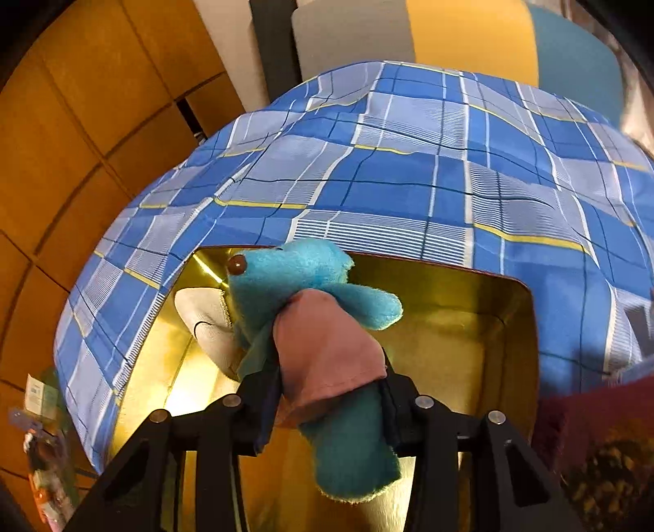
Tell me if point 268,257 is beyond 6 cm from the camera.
Yes.
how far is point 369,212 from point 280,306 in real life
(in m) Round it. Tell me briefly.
Straight-line distance, point 280,306 to point 369,212: 0.17 m.
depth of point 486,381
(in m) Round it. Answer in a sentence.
Measured from the camera, point 486,381 is 0.14 m away.
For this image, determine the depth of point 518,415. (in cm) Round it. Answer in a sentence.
From the lens, point 518,415 is about 9 cm away.
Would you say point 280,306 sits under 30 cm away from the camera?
Yes.
